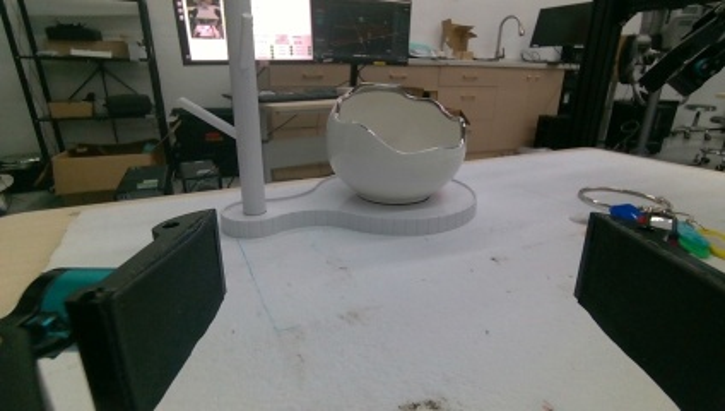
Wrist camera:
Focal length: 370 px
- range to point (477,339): 0.20 metres
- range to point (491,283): 0.25 metres
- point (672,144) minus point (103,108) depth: 1.27 metres
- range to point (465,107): 3.06 metres
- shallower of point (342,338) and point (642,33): point (342,338)
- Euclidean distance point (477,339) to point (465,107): 3.09 metres
